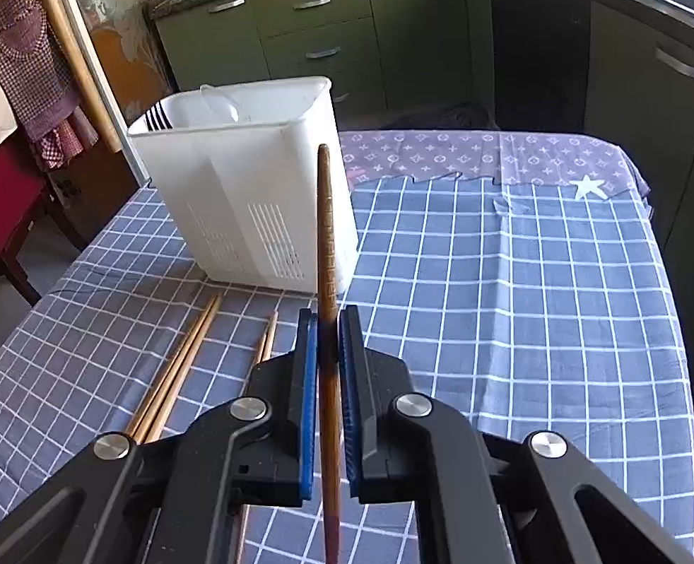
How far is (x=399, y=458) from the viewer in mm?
78

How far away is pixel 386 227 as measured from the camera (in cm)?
39.2

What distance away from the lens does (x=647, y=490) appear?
195mm

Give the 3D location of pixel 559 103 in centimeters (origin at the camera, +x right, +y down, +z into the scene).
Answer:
(62.3, -48.9, 107.2)

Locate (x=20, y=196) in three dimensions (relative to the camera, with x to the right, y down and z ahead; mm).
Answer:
(-1103, -248, 1150)

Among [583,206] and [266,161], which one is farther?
[583,206]

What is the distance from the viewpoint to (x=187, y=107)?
0.983ft

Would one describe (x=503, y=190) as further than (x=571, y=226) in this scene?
Yes

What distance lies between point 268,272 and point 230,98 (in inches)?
5.46

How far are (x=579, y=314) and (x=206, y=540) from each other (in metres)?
0.306

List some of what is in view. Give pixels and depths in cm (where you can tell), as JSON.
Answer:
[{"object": "white utensil holder", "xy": [247, 191], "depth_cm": 27.8}, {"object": "dark brown chopstick", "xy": [326, 247]}, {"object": "checked tablecloth", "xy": [502, 318], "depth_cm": 30.3}]

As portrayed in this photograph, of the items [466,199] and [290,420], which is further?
[466,199]

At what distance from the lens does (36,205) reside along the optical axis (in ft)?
4.102

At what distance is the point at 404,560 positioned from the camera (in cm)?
20.7

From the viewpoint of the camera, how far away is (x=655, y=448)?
0.691 feet

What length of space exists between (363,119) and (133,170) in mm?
1057

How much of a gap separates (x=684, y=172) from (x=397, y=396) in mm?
868

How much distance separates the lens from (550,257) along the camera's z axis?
1.088ft
